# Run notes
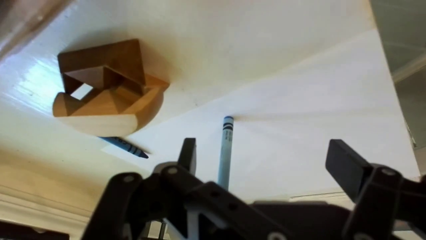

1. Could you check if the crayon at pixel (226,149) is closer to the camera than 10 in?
yes
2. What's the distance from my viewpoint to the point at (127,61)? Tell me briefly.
6 in, roughly.
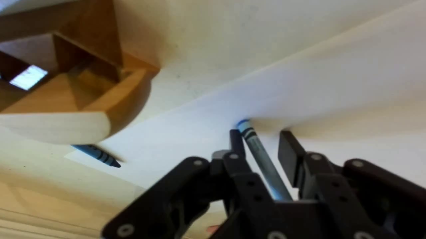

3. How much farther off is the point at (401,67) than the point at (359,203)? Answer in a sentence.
That's about 1 in.
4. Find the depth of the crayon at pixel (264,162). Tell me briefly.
Depth: 6 in.
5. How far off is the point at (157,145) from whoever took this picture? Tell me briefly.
Close to 8 in.
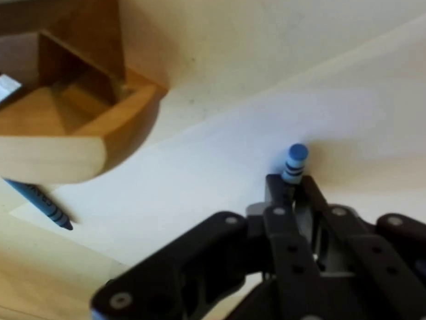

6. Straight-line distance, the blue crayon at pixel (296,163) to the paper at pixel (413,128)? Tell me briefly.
About 2 in apart.
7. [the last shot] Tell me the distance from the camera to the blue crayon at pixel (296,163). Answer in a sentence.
The blue crayon at pixel (296,163) sits about 6 in away.
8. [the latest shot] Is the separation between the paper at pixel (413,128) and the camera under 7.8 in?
yes
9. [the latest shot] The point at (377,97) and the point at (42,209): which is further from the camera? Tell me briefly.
The point at (42,209), I'd say.
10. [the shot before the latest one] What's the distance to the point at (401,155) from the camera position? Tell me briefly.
Approximately 7 in.
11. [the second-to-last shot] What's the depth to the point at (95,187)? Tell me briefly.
12 in, roughly.
